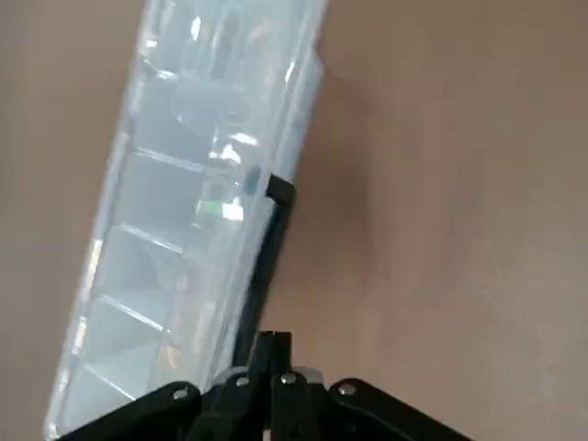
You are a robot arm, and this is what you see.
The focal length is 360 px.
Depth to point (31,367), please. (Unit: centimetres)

around 43.5 cm

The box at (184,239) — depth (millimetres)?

around 245 mm

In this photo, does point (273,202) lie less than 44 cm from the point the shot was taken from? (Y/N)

Y

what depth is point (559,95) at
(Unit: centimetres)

around 23.4 cm

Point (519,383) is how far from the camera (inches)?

around 9.4 in

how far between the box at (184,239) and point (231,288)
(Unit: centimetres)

around 5.1 cm

